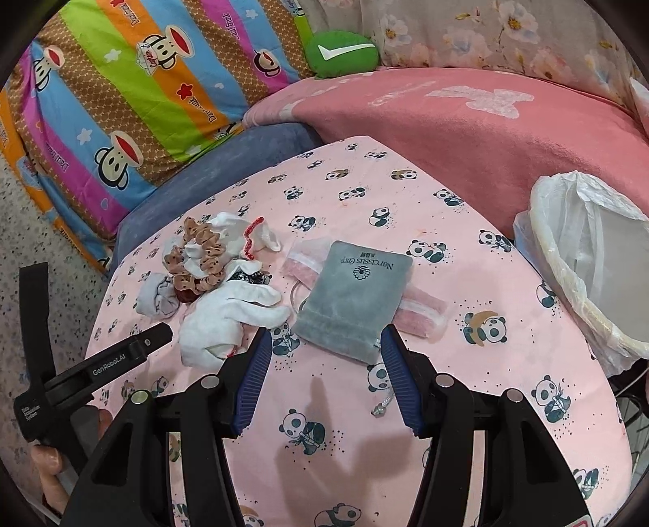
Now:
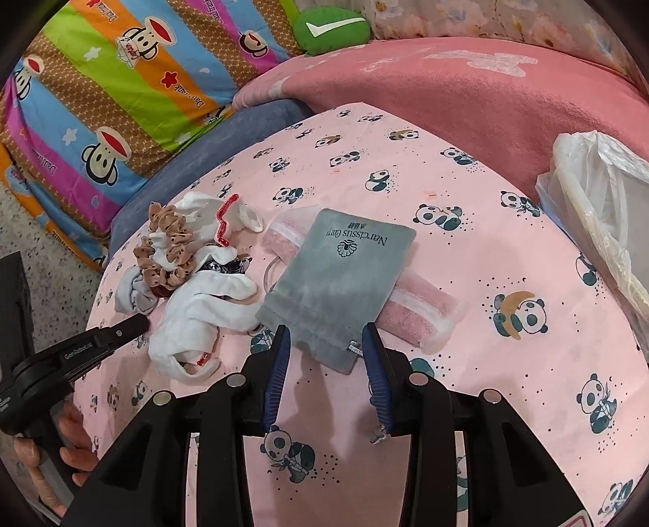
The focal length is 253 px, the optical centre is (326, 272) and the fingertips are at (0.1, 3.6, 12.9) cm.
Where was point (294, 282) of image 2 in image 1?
[321, 300]
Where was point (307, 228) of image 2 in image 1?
[324, 257]
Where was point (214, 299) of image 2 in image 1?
[245, 303]
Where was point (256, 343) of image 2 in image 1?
[278, 345]
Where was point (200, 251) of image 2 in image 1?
[230, 263]
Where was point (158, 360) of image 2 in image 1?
[189, 352]
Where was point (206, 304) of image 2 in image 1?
[239, 307]
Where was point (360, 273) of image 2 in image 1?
[375, 290]
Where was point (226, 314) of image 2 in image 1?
[257, 316]
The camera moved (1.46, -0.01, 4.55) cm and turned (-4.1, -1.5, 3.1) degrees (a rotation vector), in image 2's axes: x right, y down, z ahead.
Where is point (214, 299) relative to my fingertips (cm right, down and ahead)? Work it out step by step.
In image 1: (245, 303)
Lens distortion: too large to triangulate
Depth ≈ 16.5 cm
Right of the camera ≈ -7.9 cm
Down from the camera ≈ 1.9 cm
From the fingertips = (right, down, depth) - fingertips = (-7.9, 1.9, 16.5) - (0.1, 3.6, 12.9) = (-8.0, -1.7, 3.6) cm
Between the fingers? no
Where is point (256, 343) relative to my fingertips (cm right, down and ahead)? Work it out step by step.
In image 1: (278, 345)
Lens distortion: small
Without the rotation = (278, 345) rotated by (4.1, 1.5, -3.1) degrees = (289, 328)
Parallax in x = 289 - 256 = 33 px
Pixels from centre = 289 - 326 = -37 px
Depth = (focal length · move right - pixels from centre · move ahead) / parallax = (253 · 1.46 - (-37) · 4.55) / 33 = (369.38 - (-168.35)) / 33 = 537.73 / 33 = 16.3 cm
Right of the camera ≈ -4.7 cm
Down from the camera ≈ 4.8 cm
From the fingertips = (right, down, depth) - fingertips = (-4.7, 4.8, 16.3) - (0.1, 3.6, 12.9) = (-4.8, 1.2, 3.4) cm
Between the fingers? no
